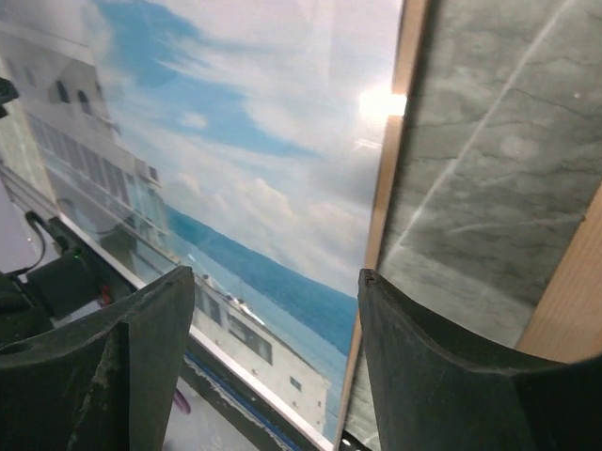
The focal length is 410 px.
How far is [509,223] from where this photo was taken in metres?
0.130

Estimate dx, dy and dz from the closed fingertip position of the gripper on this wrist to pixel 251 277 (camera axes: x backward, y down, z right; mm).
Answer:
(-97, 13, -20)

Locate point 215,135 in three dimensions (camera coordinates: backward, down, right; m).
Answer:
(-0.205, -0.045, -0.043)

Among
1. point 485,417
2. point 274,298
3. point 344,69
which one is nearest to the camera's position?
point 485,417

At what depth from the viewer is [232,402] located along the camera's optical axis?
36.3cm

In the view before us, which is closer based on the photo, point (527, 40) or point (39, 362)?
point (39, 362)

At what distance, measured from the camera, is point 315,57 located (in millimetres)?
147

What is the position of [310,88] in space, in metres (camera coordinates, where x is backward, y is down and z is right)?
(-0.155, -0.052, 0.004)

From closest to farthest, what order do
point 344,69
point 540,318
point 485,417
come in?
point 485,417 < point 540,318 < point 344,69

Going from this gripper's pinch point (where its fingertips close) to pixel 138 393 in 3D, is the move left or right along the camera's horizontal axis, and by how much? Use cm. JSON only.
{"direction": "left", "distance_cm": 2.9}

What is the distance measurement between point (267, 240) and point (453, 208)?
105 millimetres

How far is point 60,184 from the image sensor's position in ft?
1.402

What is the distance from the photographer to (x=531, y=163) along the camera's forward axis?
0.385ft

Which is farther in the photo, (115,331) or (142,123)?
(142,123)

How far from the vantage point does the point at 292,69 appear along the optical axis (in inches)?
6.15

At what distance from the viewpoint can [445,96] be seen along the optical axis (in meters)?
0.125

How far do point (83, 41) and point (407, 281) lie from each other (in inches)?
9.63

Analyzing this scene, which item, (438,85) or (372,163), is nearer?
(438,85)

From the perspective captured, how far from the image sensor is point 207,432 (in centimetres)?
47.1

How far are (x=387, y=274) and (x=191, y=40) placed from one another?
0.138m

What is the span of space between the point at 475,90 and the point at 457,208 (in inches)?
1.54

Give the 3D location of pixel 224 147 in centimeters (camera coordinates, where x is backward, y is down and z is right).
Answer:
(-20.5, -4.0, -3.9)

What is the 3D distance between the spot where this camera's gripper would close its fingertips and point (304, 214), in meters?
0.049

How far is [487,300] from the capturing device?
14.7 centimetres

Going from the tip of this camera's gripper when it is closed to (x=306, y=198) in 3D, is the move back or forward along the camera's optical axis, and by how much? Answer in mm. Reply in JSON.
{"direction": "forward", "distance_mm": 37}

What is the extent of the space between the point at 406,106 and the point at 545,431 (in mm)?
108

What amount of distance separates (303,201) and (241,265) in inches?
3.09
